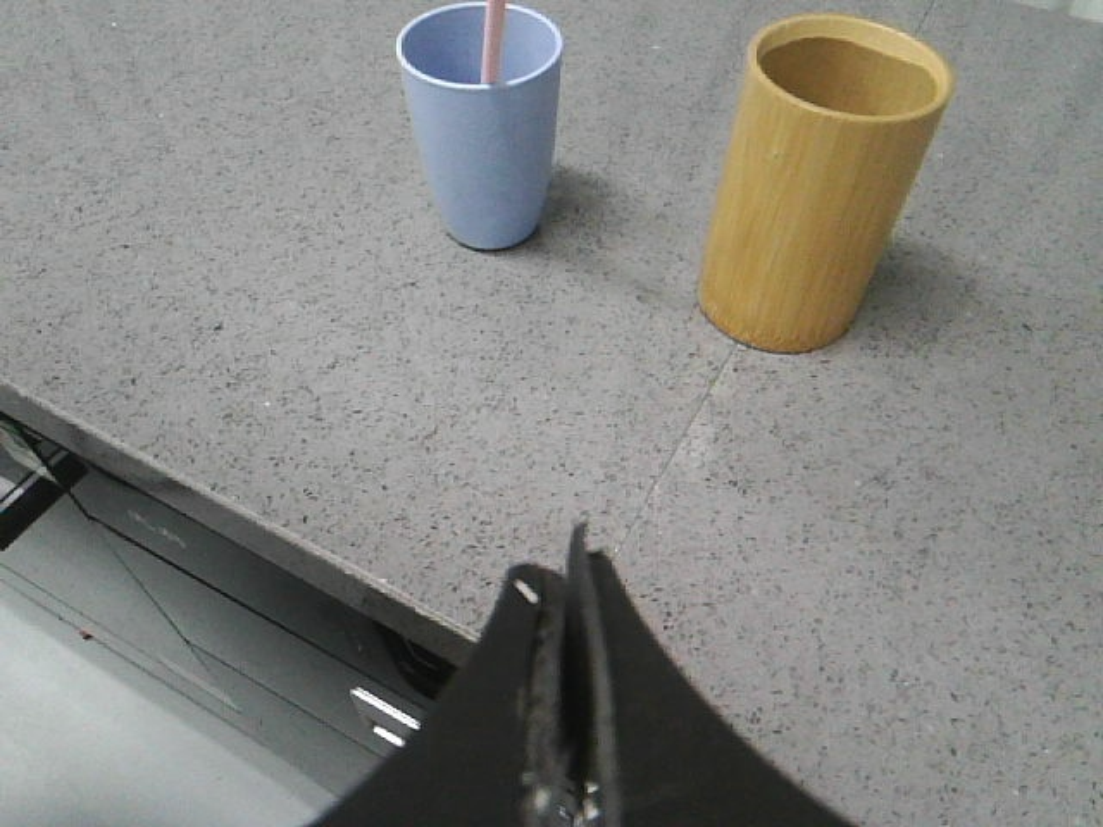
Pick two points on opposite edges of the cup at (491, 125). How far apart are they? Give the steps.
Real span ≈ 6.9 cm
Opposite edges: (412, 125), (555, 125)
Span in pixels = 555 - 412 = 143 px
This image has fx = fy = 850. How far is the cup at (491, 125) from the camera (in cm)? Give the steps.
Distance = focal length · real span / span in pixels = 850 · 6.9 / 143 = 41.0 cm
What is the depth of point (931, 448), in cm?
38.3
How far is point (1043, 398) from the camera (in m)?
0.402
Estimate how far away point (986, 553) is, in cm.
35.0
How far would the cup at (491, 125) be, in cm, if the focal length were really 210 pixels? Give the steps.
Distance = focal length · real span / span in pixels = 210 · 6.9 / 143 = 10.1 cm
